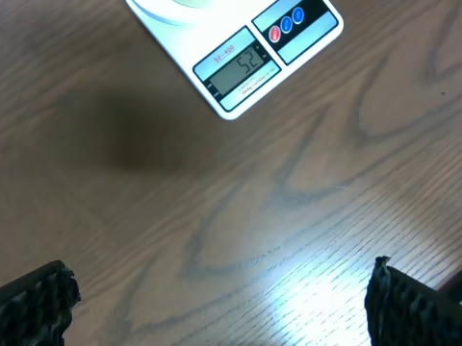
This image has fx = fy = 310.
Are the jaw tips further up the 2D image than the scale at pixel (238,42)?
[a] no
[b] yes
a
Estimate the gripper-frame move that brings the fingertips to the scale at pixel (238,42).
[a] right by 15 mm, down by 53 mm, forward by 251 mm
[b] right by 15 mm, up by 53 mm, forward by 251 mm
b
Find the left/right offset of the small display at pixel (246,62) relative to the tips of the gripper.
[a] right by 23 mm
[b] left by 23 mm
a
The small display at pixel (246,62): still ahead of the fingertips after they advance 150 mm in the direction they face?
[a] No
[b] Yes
b
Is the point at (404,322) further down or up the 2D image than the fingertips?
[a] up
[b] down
b
